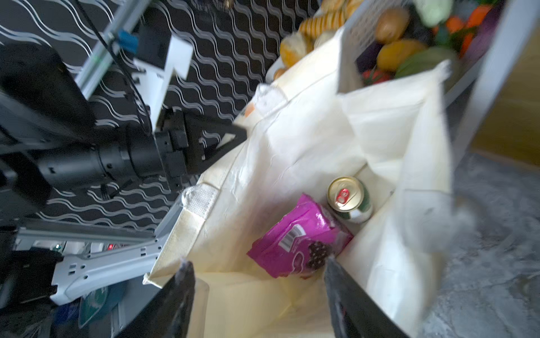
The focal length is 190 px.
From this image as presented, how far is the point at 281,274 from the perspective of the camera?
11.91 inches

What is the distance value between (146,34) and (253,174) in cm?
19.1

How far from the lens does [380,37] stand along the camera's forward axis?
0.404 m

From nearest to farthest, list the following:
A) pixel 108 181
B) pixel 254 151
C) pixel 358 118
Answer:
pixel 358 118, pixel 108 181, pixel 254 151

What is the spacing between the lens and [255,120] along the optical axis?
10.21 inches

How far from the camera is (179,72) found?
0.605 feet

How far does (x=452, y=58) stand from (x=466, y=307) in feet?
1.144

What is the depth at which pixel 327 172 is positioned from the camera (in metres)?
0.355

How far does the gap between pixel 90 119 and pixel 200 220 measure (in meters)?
0.150

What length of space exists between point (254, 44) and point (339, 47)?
1.617ft

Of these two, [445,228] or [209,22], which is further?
[209,22]

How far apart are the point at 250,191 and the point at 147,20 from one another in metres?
0.436

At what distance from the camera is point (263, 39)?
23.45 inches

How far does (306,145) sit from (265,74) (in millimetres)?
458

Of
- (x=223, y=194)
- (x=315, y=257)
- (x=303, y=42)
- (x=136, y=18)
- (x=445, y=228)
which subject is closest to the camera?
(x=445, y=228)

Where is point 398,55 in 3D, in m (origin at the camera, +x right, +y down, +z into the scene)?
(0.279, -0.204, 0.377)

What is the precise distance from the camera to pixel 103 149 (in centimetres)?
19.0

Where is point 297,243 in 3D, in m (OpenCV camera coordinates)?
(0.058, 0.117, 0.297)

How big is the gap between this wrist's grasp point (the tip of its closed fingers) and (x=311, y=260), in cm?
26.2

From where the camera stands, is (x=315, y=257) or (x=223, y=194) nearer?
(x=223, y=194)

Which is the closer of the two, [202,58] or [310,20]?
[202,58]

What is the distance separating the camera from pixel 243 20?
535 mm

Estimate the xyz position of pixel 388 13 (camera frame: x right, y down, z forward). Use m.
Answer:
(0.269, -0.295, 0.394)

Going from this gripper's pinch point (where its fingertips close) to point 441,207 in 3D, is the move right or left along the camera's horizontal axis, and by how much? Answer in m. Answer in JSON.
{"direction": "right", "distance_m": 0.107}

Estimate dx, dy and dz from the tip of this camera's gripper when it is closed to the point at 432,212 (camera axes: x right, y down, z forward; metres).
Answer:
(0.105, -0.023, 0.019)

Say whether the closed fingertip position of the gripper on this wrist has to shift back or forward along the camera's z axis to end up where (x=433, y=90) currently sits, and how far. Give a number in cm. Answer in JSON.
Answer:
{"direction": "forward", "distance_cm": 3.1}

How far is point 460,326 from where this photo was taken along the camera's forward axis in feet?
0.871
